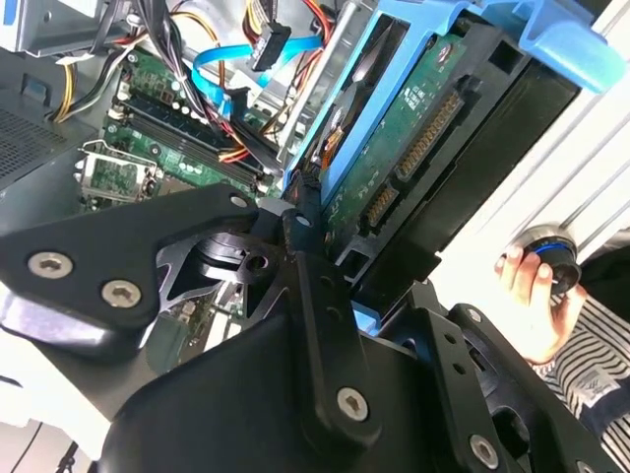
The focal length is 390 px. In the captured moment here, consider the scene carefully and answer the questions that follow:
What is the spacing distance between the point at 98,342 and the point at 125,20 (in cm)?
32.5

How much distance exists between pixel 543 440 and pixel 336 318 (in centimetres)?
5.2

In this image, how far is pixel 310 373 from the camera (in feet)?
0.216

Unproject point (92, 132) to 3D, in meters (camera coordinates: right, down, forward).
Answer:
(-0.218, -0.101, 0.382)

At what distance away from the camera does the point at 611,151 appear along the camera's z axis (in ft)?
1.292

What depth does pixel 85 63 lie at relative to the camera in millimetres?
355

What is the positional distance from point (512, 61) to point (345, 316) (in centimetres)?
6.9

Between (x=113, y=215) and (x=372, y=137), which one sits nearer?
(x=113, y=215)

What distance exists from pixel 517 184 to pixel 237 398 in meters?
0.431

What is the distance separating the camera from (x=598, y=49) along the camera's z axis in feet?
0.263

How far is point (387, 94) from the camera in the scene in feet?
0.403

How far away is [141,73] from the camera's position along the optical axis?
35.1cm

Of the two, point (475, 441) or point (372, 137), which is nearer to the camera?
point (475, 441)

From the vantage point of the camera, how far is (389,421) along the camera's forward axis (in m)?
0.071

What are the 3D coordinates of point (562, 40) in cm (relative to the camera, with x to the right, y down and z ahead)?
(5.1, -4.0, 7.9)

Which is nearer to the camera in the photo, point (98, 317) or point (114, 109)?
point (98, 317)

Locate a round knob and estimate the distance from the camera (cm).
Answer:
(545, 249), 42.2 cm

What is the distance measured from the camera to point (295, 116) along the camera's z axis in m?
0.237
